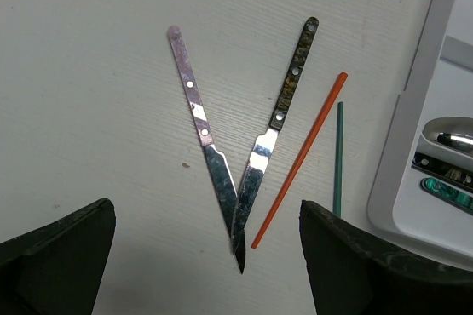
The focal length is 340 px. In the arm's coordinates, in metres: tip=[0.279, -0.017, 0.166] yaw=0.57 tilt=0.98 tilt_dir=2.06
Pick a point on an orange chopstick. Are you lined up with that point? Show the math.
Orange chopstick: pixel (300, 162)
Spot straight below the gripper: (192, 203)
Gap right in the image: about 0.101 m
Gap up in the image: about 0.039 m
Image right, in the arm's axes = (cos(yaw), sin(yaw)) = (cos(0.57), sin(0.57)) = (0.842, 0.540)
Image up, in the arm's axes = (-sin(yaw), cos(yaw)) = (-0.540, 0.842)
Move = gap right * image right + gap up * image up = 0.101 * (0.842, 0.540) + 0.039 * (-0.540, 0.842) = (0.064, 0.087) m
Target = tip + move = (0.279, -0.017) + (0.064, 0.087) = (0.343, 0.070) m
Length of the move = sqrt(0.064^2 + 0.087^2) = 0.108 m
Lined up (within 0.02 m)? 0.108 >= 0.02, so no
